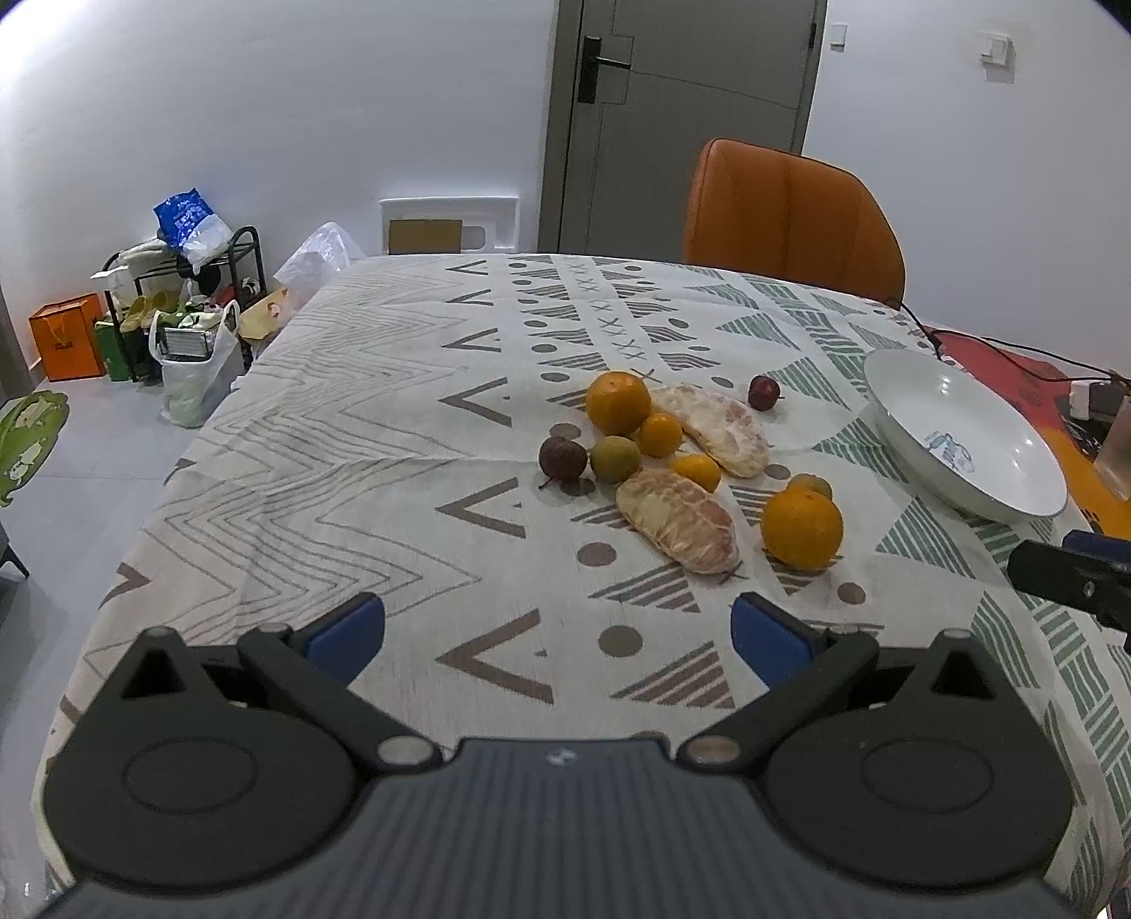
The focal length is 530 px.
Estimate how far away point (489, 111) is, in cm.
138.0
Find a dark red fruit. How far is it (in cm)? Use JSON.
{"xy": [763, 396], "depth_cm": 35.0}
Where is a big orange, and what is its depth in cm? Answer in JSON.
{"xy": [618, 400], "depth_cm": 30.2}
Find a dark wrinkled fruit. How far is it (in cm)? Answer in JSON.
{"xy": [563, 461], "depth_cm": 27.4}
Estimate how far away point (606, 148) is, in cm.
149.1
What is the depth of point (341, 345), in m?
0.375
